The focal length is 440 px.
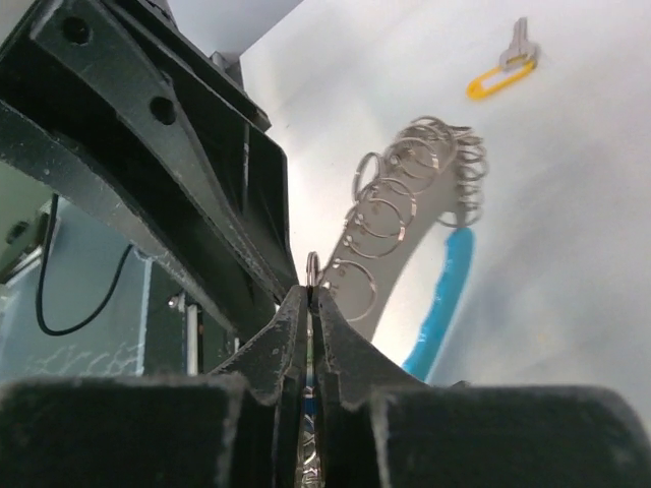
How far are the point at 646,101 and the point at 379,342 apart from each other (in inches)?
8.29

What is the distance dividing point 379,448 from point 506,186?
10.99 inches

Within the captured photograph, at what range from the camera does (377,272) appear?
0.573 ft

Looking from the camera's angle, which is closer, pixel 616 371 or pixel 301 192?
pixel 616 371

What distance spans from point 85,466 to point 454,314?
251mm

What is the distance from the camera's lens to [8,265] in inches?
29.39

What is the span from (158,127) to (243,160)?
0.129 feet

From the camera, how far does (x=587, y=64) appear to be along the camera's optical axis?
28.7 cm

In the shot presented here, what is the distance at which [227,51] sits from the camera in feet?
2.177

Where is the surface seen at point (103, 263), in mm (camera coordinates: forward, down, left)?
(568, 26, 294)

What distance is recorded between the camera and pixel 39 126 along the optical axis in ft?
0.468

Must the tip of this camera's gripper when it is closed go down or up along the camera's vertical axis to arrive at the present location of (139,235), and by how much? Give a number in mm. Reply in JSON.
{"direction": "up", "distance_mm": 20}

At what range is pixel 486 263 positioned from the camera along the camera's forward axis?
0.868ft

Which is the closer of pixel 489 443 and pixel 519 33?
pixel 489 443

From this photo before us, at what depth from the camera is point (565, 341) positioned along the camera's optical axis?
221mm

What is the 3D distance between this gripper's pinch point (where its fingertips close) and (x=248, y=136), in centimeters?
7.5

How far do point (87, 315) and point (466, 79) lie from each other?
492 millimetres

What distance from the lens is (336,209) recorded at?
36.3cm

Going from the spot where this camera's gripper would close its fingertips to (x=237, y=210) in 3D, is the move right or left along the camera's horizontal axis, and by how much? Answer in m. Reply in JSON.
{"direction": "left", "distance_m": 0.026}

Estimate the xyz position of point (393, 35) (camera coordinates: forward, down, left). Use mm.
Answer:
(430, -205, -66)

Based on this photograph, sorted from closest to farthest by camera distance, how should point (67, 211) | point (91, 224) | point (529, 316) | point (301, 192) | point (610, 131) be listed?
point (529, 316), point (610, 131), point (301, 192), point (91, 224), point (67, 211)

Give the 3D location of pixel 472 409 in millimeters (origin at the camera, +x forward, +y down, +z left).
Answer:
(33, 12, -11)

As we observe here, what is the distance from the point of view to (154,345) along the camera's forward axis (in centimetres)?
41.6

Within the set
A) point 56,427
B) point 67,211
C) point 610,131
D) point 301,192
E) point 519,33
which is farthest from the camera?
point 67,211

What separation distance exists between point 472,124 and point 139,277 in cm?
38.4

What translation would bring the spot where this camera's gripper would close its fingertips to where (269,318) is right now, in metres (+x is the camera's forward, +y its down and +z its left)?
(0.015, 0.011, 0.016)

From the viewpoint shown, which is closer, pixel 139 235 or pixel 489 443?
pixel 489 443
